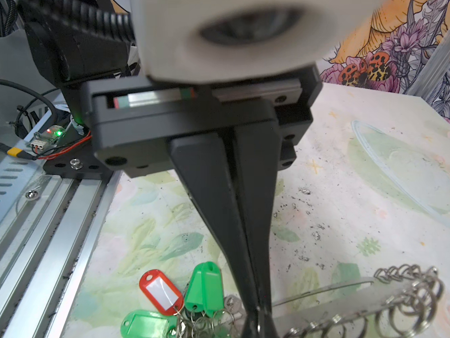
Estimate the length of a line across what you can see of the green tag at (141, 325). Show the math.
Actual span ≈ 3.8 cm
Edge pixels: (122, 322), (168, 331)
Apparent span = √((168 - 122)² + (331 - 322)²) = 47 px
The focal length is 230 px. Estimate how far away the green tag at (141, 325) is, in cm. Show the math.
Depth = focal length · actual span / apparent span = 230 · 3.8 / 47 = 18.6 cm
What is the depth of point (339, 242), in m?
0.28
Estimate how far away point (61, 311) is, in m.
0.19
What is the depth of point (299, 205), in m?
0.31
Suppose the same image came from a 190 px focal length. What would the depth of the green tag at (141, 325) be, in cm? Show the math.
Depth = focal length · actual span / apparent span = 190 · 3.8 / 47 = 15.4 cm
